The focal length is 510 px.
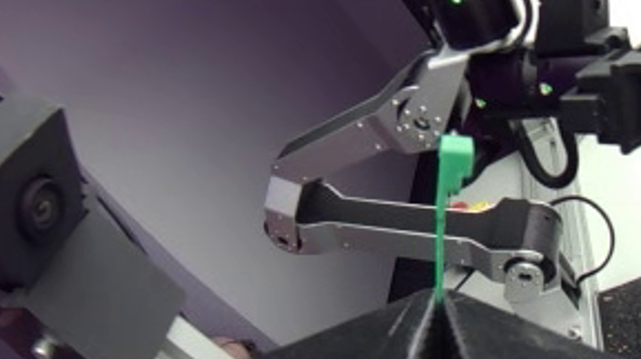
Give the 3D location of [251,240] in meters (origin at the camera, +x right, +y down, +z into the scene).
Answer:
(-0.234, 0.201, 1.672)

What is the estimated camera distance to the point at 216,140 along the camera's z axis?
1.74 metres

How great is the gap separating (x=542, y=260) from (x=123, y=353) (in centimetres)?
38.5

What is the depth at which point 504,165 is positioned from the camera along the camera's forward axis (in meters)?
0.83

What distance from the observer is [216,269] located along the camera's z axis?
4.971ft

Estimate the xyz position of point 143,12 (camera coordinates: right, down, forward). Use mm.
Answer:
(-669, -585, 1686)

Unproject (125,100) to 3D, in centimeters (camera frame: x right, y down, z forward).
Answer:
(-63.0, -23.9, 151.0)

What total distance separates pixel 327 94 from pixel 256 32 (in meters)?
0.46

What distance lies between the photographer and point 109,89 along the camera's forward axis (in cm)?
147.5

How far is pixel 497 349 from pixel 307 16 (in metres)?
2.59

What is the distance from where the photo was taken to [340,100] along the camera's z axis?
242.4 cm

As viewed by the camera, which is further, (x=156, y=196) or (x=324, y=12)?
(x=324, y=12)

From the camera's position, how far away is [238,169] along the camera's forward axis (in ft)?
5.79

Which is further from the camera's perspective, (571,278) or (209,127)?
(209,127)

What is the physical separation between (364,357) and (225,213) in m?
1.61

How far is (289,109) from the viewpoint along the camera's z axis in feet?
6.94

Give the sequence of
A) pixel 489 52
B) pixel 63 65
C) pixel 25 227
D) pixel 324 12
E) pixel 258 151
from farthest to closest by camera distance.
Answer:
pixel 324 12
pixel 258 151
pixel 63 65
pixel 489 52
pixel 25 227

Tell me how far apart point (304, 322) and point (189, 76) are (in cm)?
94.2

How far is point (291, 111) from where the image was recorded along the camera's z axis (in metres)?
2.11

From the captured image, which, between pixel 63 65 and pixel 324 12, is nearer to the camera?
pixel 63 65

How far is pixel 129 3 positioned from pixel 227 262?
0.96 meters

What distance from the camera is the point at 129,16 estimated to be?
5.349 feet

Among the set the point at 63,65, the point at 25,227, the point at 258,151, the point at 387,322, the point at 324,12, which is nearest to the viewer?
the point at 387,322
